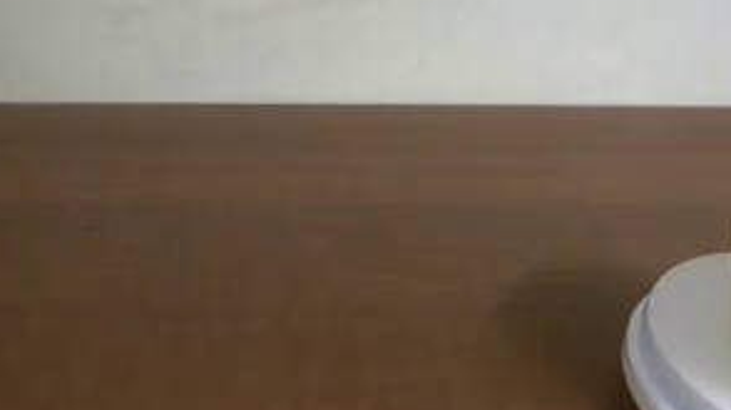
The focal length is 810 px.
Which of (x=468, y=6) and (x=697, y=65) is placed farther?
(x=697, y=65)

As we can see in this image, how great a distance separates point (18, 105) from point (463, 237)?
35.2cm

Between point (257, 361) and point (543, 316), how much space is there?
0.146 m

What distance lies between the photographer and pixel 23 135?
1.797 ft

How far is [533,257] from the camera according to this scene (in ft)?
1.511

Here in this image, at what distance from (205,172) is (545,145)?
9.47 inches

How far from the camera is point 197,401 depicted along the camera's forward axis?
1.112ft

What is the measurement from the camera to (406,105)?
635 millimetres

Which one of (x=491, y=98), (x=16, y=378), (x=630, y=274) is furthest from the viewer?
(x=491, y=98)

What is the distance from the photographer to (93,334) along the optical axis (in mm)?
371

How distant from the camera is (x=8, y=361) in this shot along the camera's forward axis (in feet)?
1.143

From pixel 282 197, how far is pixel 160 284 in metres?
0.113

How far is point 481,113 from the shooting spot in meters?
0.630

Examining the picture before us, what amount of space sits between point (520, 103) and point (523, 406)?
339 millimetres

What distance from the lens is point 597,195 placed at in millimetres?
531

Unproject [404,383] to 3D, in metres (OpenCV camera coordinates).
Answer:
(0.016, 0.079, 0.361)

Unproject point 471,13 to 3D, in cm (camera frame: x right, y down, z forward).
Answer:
(7.5, -14.0, 60.6)

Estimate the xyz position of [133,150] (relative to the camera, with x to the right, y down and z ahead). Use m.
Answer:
(-0.159, -0.037, 0.537)

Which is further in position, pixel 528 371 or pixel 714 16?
pixel 714 16

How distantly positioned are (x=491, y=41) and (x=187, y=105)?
9.17 inches

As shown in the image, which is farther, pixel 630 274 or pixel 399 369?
pixel 630 274

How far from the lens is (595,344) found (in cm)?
39.9

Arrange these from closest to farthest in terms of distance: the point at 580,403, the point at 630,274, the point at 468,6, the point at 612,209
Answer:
the point at 580,403, the point at 630,274, the point at 612,209, the point at 468,6
